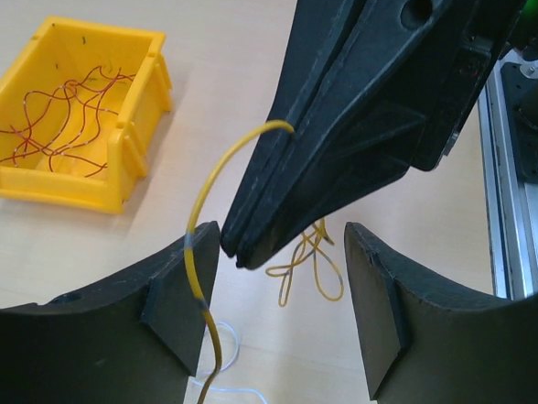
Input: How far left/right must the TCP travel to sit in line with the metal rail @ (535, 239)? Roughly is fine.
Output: Right by 26 centimetres.
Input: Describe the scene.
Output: Black gripper fingers at the top pinch a yellow wire, while two more black jaws reach in from the lower edges. Behind them is a pale surface with a yellow plastic bin of tangled red wires and a thin pale blue or white strand. A metal rail runs along the right edge.
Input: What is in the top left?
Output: A yellow plastic bin with thin red wires
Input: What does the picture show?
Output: A black gripper holds a yellow wire above a pale table, with a yellow bin of red wires nearby.
